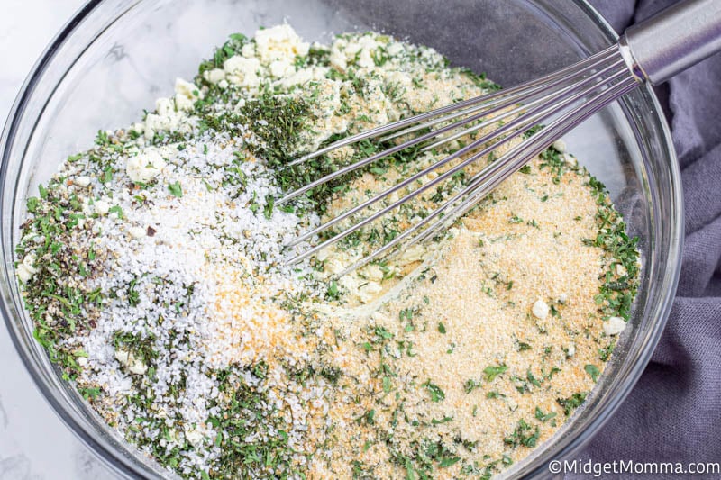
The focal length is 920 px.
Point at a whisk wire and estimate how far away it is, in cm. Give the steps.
Pixel: (476, 116)
Edge pixels: (287, 246), (625, 65)
Size in the image = √((625 − 287)² + (246 − 65)²) = 383 px
Physical size ≈ 13.0 cm
Depth = focal length × physical size / size in the image = 920 × 13.0 / 383 = 31.2 cm
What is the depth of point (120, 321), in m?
0.301
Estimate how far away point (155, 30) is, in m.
0.359
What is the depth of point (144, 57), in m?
0.360
